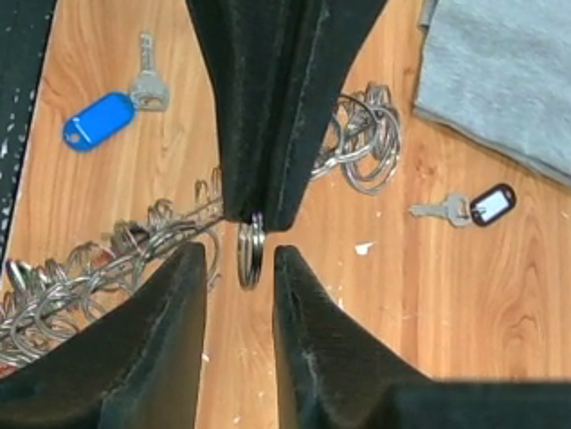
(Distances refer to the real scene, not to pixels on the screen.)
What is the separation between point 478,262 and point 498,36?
17.2cm

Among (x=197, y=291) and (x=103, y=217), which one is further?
(x=103, y=217)

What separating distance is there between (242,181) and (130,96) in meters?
0.316

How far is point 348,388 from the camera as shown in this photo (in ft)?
0.252

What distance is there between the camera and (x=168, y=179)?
1.420 feet

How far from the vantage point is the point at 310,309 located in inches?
4.17

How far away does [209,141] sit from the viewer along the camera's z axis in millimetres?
449

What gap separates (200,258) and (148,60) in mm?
326

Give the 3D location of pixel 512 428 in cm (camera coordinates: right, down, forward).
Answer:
(1.0, 1.0, 3.3)

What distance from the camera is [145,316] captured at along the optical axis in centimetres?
10.3

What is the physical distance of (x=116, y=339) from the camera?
3.68 inches

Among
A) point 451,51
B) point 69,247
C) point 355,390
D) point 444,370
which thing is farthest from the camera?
point 451,51

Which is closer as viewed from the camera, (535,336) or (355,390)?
(355,390)

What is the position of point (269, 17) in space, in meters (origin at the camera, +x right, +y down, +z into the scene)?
(-0.003, -0.032, 0.112)

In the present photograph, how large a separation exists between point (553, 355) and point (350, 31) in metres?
0.477

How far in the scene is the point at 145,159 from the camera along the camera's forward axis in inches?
16.90

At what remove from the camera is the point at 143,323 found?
99 millimetres

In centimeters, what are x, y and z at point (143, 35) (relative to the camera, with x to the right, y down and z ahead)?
(-9.2, -11.5, 44.3)

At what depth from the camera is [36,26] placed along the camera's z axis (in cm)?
41.6

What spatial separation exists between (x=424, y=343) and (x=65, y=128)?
275mm

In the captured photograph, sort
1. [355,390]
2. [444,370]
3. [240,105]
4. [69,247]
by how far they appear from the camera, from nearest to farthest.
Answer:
1. [355,390]
2. [240,105]
3. [69,247]
4. [444,370]

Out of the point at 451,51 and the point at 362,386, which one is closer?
the point at 362,386
